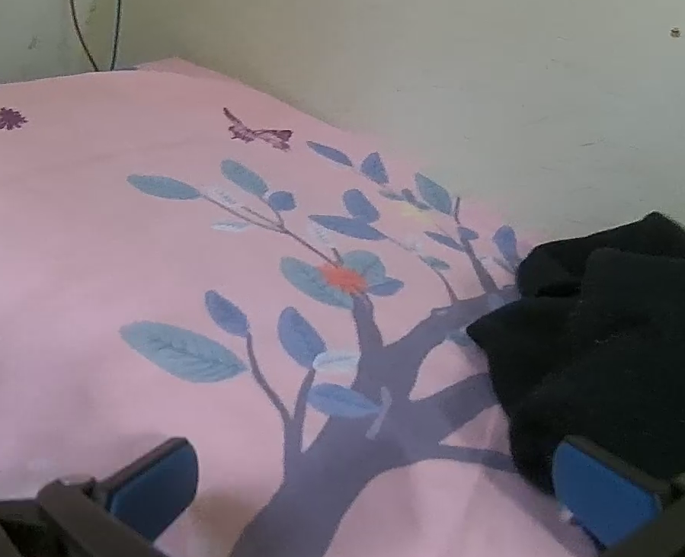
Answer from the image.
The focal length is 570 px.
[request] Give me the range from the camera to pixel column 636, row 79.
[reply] Pixel column 636, row 79 is at a depth of 35.8 cm.
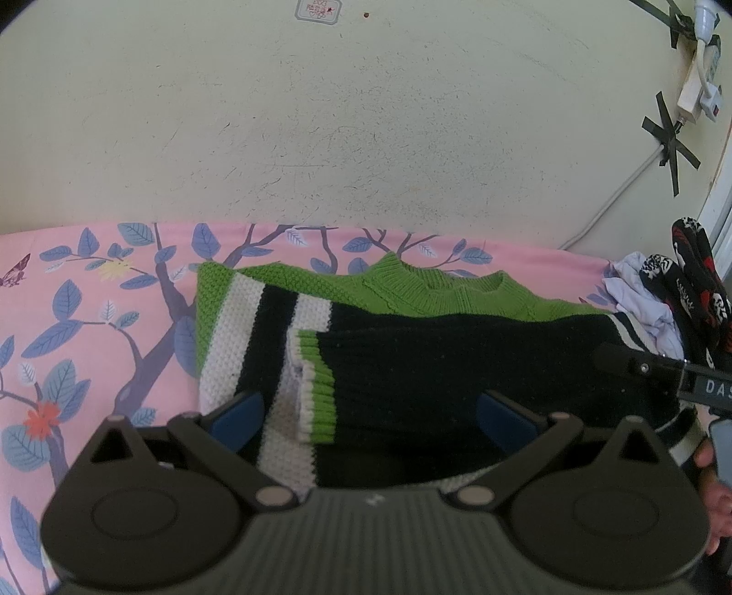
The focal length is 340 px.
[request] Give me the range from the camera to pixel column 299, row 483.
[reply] Pixel column 299, row 483 is at a depth of 11.1 cm.
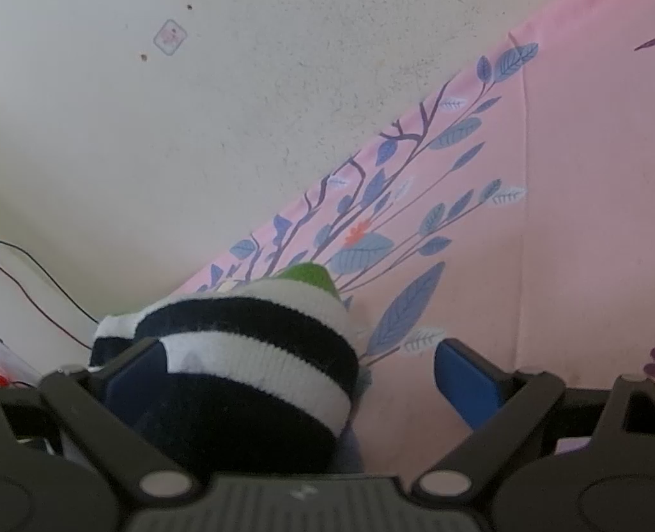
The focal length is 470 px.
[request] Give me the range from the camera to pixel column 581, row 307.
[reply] Pixel column 581, row 307 is at a depth of 14.8 cm.
